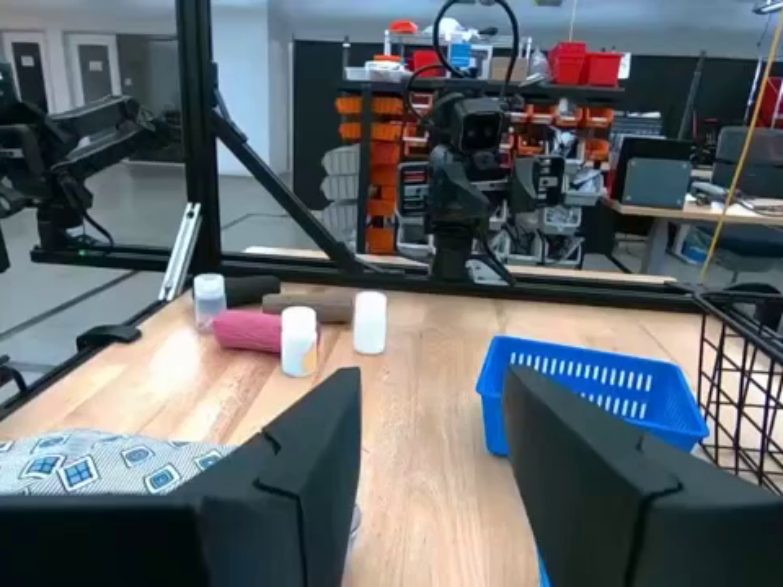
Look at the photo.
Is the bottles @ (x=296, y=339) within a radius of 27 centimetres around the gripper fingertips? No
